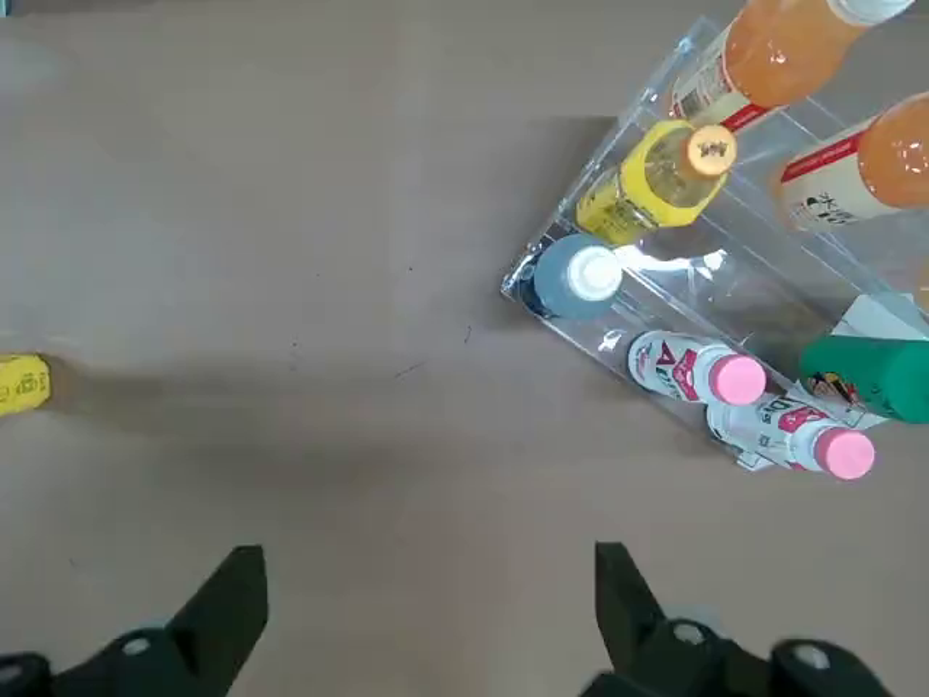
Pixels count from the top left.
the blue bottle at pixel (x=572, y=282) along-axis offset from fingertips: 0.265m
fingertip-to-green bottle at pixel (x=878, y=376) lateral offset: 0.331m to the right
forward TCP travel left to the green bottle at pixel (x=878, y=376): 0.285m
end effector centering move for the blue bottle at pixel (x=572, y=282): 0.085m to the right; 0.074m up
